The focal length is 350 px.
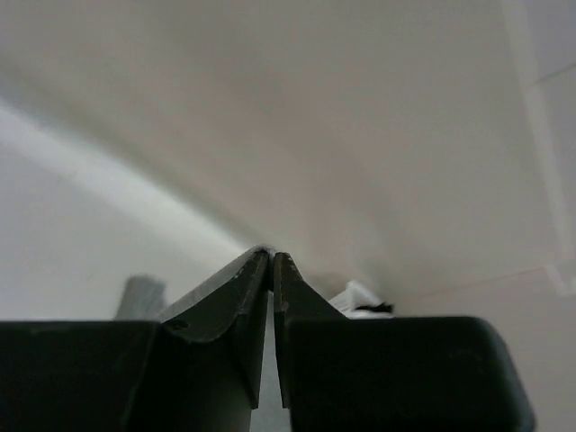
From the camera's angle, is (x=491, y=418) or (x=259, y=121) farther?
(x=259, y=121)

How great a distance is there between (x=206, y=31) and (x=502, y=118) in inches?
16.26

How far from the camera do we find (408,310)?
97.0 centimetres

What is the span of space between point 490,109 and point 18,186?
617mm

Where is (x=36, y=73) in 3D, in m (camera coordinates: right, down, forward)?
(-0.319, -0.192, 0.452)

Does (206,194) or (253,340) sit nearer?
(253,340)

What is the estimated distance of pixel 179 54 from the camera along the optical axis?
1.393 ft

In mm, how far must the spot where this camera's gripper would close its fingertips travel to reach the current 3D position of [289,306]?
63

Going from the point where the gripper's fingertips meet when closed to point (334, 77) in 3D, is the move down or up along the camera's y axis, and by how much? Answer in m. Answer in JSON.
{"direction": "up", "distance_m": 0.198}

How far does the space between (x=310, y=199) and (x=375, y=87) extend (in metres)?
0.240

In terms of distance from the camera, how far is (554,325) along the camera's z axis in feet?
2.468

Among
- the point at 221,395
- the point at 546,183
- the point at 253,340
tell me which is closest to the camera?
the point at 221,395

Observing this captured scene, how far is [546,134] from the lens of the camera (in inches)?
20.02

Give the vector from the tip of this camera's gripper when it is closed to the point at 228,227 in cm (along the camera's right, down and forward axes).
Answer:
(-10.1, -0.4, 55.2)

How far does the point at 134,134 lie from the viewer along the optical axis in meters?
0.530

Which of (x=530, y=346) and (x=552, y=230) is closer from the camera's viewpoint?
(x=552, y=230)

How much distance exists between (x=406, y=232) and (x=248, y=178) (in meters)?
0.345

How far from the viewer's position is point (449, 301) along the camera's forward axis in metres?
0.909

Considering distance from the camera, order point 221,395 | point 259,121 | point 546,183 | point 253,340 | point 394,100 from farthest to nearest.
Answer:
1. point 546,183
2. point 259,121
3. point 394,100
4. point 253,340
5. point 221,395

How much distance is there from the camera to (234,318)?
0.079 m

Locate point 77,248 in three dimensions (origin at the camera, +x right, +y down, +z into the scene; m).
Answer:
(-0.265, 0.036, 0.454)

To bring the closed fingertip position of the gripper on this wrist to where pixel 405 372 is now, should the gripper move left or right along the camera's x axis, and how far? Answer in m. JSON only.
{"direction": "right", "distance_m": 0.016}

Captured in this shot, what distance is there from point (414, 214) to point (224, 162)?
36.8 centimetres

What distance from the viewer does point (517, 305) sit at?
0.808 m

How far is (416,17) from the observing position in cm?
38.3

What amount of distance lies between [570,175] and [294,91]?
0.483m

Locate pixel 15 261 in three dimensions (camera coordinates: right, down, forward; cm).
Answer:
(-30.0, 4.6, 39.3)
